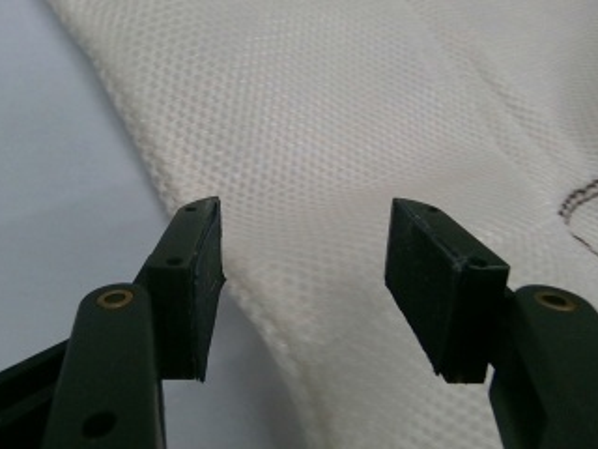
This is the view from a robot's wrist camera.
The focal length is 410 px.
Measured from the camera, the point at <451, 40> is 24.0 cm away.
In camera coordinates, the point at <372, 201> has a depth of 18.0 cm.
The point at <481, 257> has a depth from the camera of 7.8 cm.
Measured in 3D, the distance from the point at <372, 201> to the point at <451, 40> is 12.6 cm.
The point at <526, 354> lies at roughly 6.5 cm from the camera.
